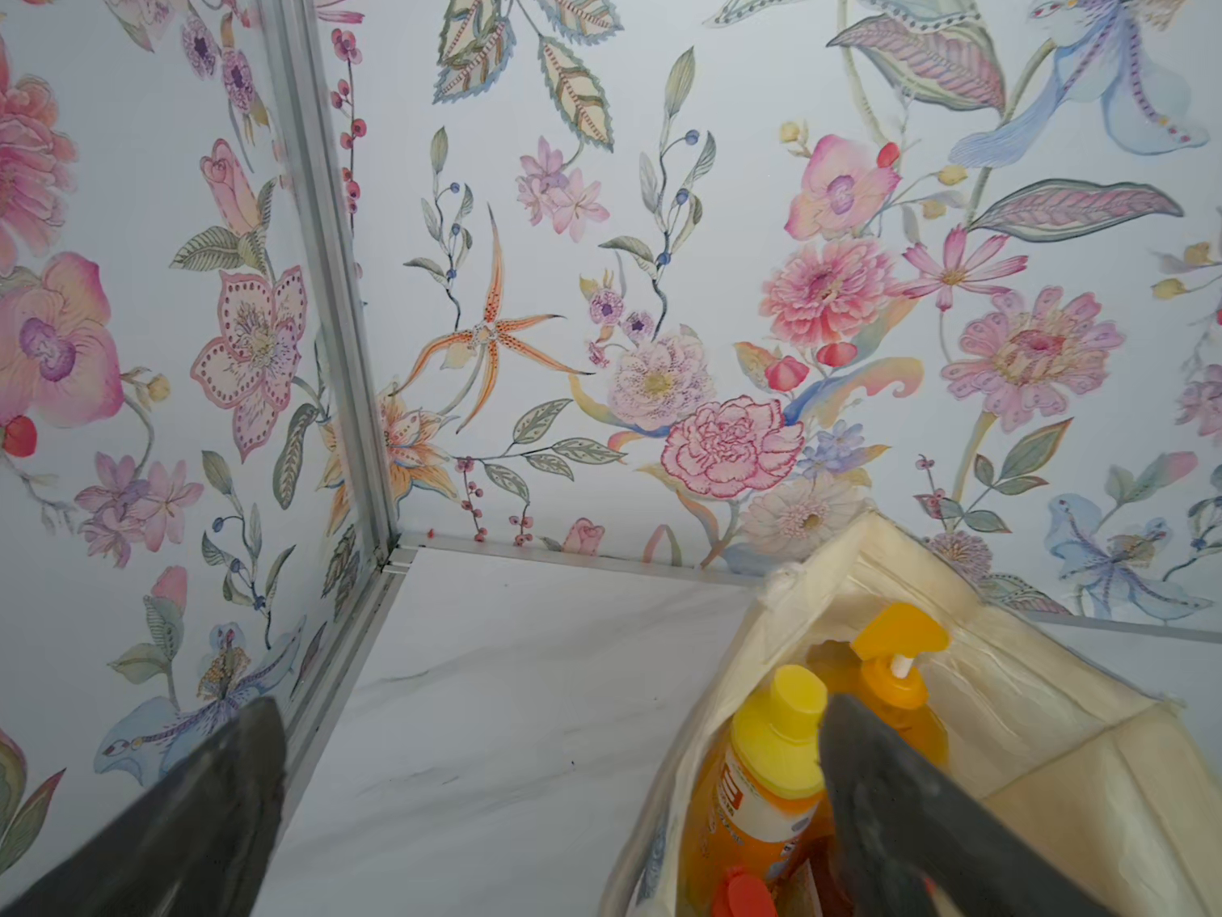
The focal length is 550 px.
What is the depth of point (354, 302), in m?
0.591
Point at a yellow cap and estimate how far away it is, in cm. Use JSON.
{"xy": [775, 723], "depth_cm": 29.4}
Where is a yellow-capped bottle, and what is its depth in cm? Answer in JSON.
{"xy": [759, 790], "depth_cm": 30.1}
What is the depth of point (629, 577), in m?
0.677
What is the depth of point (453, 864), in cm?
43.2
